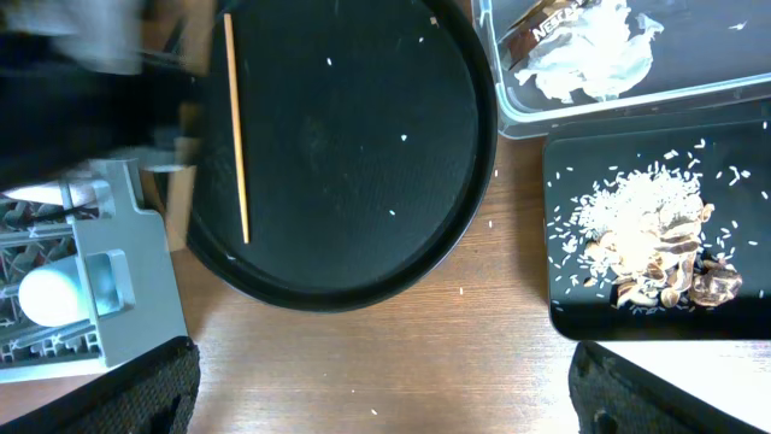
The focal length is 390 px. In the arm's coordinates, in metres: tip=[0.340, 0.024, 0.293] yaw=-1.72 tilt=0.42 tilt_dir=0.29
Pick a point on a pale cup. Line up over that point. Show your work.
Pale cup: at (54, 295)
Spot straight below the gripper: (438, 236)
Offset right in the image ≈ -0.351 m
Offset up in the image ≈ -0.056 m
Image right, in the arm's axes = (cos(yaw), sin(yaw)) = (cos(-1.72), sin(-1.72)) = (-0.149, -0.989)
Image up, in the arm's axes = (-sin(yaw), cos(yaw)) = (0.989, -0.149)
Move = offset right × image right + offset up × image up = -0.351 × (-0.149, -0.989) + (-0.056) × (0.989, -0.149) = (-0.003, 0.355) m
Goal = tip + move = (0.340, 0.024) + (-0.003, 0.355) = (0.337, 0.379) m
Distance to move = √((-0.003)² + 0.355²) = 0.355 m
Lined up to begin with (within 0.02 m)? 0.355 ≥ 0.02, so no
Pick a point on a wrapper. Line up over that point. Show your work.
Wrapper: at (537, 29)
Spot straight below the gripper: (438, 236)
Offset right in the image ≈ 0.080 m
Offset up in the image ≈ 0.179 m
Image right, in the arm's axes = (cos(yaw), sin(yaw)) = (cos(-1.72), sin(-1.72)) = (-0.149, -0.989)
Image up, in the arm's axes = (-sin(yaw), cos(yaw)) = (0.989, -0.149)
Move = offset right × image right + offset up × image up = 0.080 × (-0.149, -0.989) + 0.179 × (0.989, -0.149) = (0.165, -0.106) m
Goal = tip + move = (0.340, 0.024) + (0.165, -0.106) = (0.505, -0.082) m
Distance to move = √(0.165² + (-0.106)²) = 0.196 m
Lined up to begin with (within 0.02 m)? 0.196 ≥ 0.02, so no
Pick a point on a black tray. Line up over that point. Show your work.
Black tray: at (566, 300)
Spot straight below the gripper: (438, 236)
Offset right in the image ≈ 0.121 m
Offset up in the image ≈ -0.059 m
Image right, in the arm's axes = (cos(yaw), sin(yaw)) = (cos(-1.72), sin(-1.72)) = (-0.149, -0.989)
Image up, in the arm's axes = (-sin(yaw), cos(yaw)) = (0.989, -0.149)
Move = offset right × image right + offset up × image up = 0.121 × (-0.149, -0.989) + (-0.059) × (0.989, -0.149) = (-0.076, -0.111) m
Goal = tip + move = (0.340, 0.024) + (-0.076, -0.111) = (0.264, -0.087) m
Distance to move = √((-0.076)² + (-0.111)²) = 0.135 m
Lined up to begin with (within 0.02 m)? 0.135 ≥ 0.02, so no
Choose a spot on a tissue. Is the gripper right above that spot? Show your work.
Tissue: at (592, 60)
Spot straight below the gripper: (438, 236)
Offset right in the image ≈ 0.125 m
Offset up in the image ≈ 0.153 m
Image right, in the arm's axes = (cos(yaw), sin(yaw)) = (cos(-1.72), sin(-1.72)) = (-0.149, -0.989)
Image up, in the arm's axes = (-sin(yaw), cos(yaw)) = (0.989, -0.149)
Move = offset right × image right + offset up × image up = 0.125 × (-0.149, -0.989) + 0.153 × (0.989, -0.149) = (0.133, -0.146) m
Goal = tip + move = (0.340, 0.024) + (0.133, -0.146) = (0.473, -0.122) m
Distance to move = √(0.133² + (-0.146)²) = 0.197 m
Lined up (within 0.02 m)? 0.197 ≥ 0.02, so no
